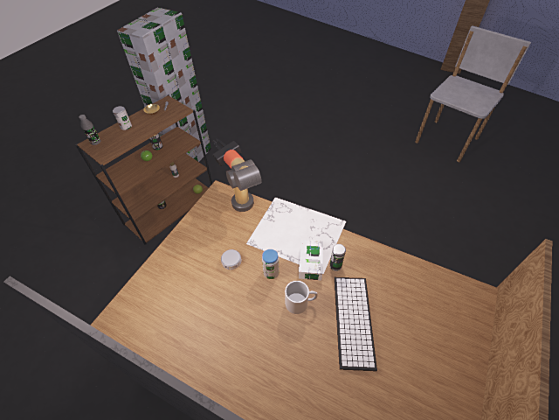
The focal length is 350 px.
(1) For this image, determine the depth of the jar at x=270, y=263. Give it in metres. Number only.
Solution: 1.36
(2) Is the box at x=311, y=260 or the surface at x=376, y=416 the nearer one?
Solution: surface at x=376, y=416
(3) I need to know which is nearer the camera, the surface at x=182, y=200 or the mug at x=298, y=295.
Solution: mug at x=298, y=295
